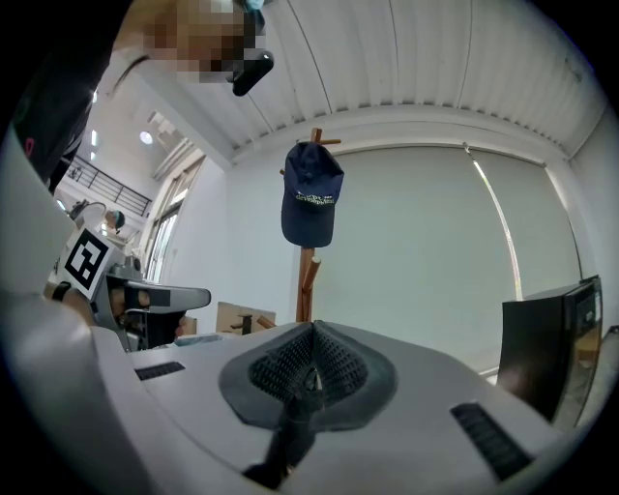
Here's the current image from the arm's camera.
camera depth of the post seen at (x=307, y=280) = 26 cm
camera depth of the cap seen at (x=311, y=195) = 31 cm
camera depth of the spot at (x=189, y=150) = 364 cm
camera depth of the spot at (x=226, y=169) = 187 cm
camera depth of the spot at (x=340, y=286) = 108 cm
